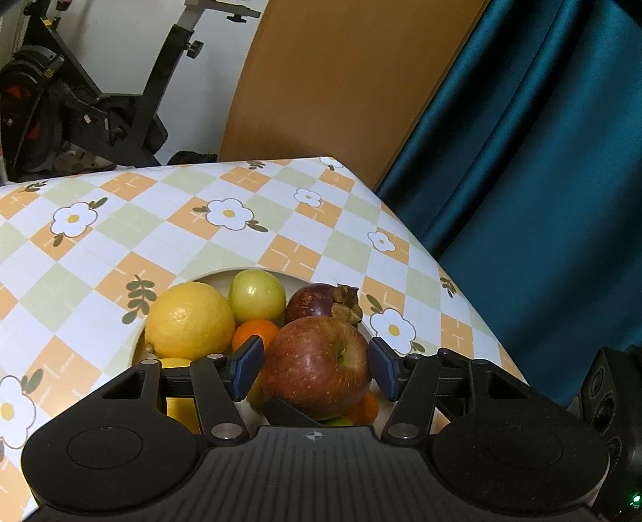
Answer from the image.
What's the camera's distance to the surface at x=350, y=280? Answer in millimetres. Leave out the unit.
326
Depth to the surface at x=382, y=262, please. Answer in millimetres. Leave out the unit.
371
What distance is the surface at x=363, y=175 from the camera at? Answer in millimetres. Leave out the unit.
560
Which is the more faraway one, the surface at x=232, y=361 or the surface at x=275, y=414?
surface at x=275, y=414
